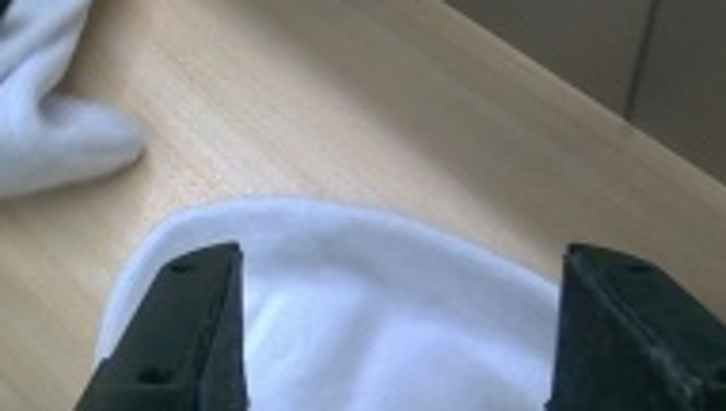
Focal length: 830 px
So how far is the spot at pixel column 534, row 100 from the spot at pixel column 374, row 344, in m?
0.063 metres
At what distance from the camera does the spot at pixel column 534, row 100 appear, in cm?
16.3 centimetres
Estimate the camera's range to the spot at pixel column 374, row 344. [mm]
128 millimetres
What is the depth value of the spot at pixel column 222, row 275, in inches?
3.5 inches
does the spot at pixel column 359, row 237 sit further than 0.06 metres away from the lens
Yes
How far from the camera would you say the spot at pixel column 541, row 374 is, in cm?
12.3 centimetres
